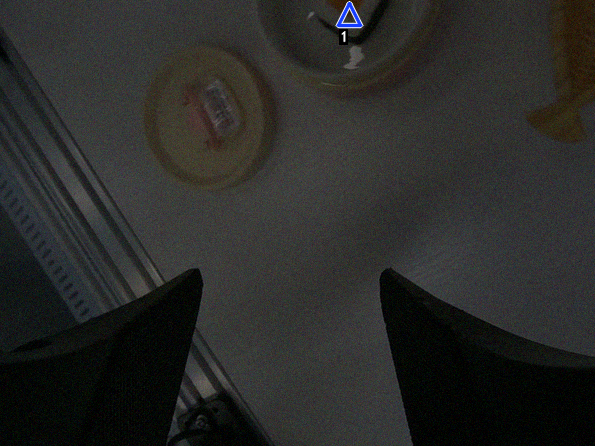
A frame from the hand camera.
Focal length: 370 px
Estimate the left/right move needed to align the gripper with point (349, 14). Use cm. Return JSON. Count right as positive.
{"right_cm": 3.7}
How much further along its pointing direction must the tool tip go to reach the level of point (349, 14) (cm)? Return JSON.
{"result_cm": 17.0}
